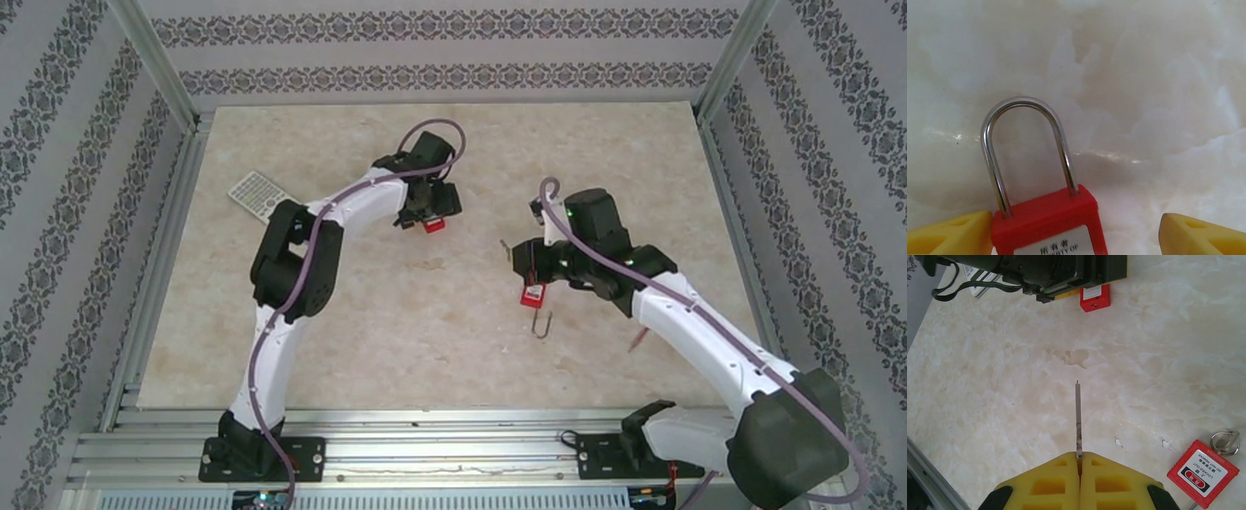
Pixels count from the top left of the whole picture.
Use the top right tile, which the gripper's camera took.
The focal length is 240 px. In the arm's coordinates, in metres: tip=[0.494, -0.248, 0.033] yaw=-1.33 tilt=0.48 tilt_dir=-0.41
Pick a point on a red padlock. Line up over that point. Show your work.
Red padlock: at (1047, 231)
Spot straight below the gripper: (1077, 224)
Offset right in the picture ≈ -0.013 m
Offset up in the picture ≈ 0.002 m
Picture right, in the arm's axes = (cos(yaw), sin(yaw)) = (cos(-1.33), sin(-1.33)) = (0.238, -0.971)
Picture up, in the arm's axes = (-sin(yaw), cos(yaw)) = (0.971, 0.238)
Move = offset right * picture right + offset up * picture up = -0.013 * (0.238, -0.971) + 0.002 * (0.971, 0.238) = (-0.001, 0.013) m
New position = tip + move = (0.494, -0.248) + (-0.001, 0.013) = (0.493, -0.235) m
Distance to move = sqrt((-0.001)^2 + 0.013^2) = 0.013 m
Lined up before the move (within 0.02 m)? 0.013 < 0.02, so yes
